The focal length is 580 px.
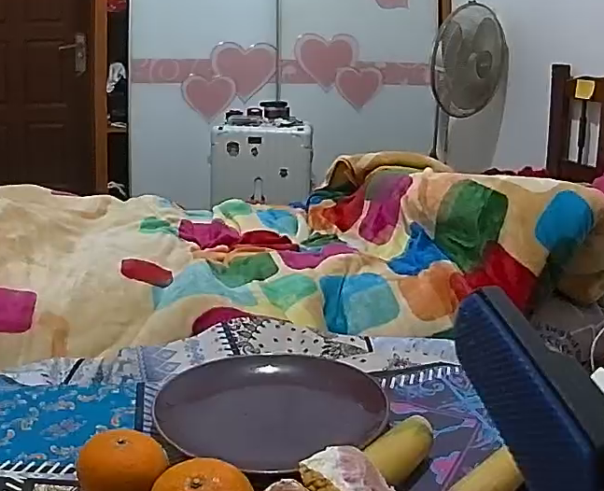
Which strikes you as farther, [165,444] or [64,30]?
[64,30]

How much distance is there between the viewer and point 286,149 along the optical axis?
1961mm

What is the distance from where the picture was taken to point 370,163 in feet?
4.460

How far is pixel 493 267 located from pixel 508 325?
0.811m

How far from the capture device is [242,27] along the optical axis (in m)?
2.173

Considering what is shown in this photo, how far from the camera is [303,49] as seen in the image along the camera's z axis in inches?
88.95

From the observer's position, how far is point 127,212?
112.3 centimetres

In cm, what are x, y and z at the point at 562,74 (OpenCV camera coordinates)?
(88.7, -52.2, 172.0)

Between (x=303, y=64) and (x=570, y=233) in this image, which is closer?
(x=570, y=233)

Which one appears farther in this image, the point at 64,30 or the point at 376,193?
the point at 64,30

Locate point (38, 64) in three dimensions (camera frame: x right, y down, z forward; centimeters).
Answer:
(-127.2, -84.9, 247.1)

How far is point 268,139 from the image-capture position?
1.948m

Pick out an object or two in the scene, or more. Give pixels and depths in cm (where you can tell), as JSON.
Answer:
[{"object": "empty dark purple plate", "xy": [271, 407], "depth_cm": 49.3}, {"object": "colourful quilt", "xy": [216, 262]}]

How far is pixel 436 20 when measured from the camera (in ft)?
7.826

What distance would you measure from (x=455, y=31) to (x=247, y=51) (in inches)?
32.92

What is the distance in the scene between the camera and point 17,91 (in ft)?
8.126

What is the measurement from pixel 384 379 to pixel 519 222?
43.3 centimetres

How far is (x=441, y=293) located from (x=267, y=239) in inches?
17.66
